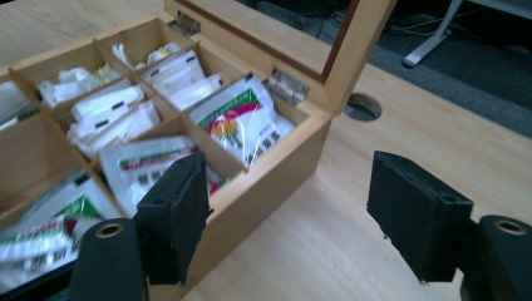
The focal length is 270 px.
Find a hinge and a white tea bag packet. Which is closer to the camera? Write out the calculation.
Hinge: at (282, 84), depth ≈ 22.5 cm
White tea bag packet: at (136, 162), depth ≈ 17.5 cm
Comparison: 17.5 < 22.5
Answer: white tea bag packet
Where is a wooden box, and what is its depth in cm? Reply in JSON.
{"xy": [242, 43], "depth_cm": 24.1}
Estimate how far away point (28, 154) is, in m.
0.203
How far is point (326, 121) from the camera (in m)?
0.203
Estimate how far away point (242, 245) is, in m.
0.217
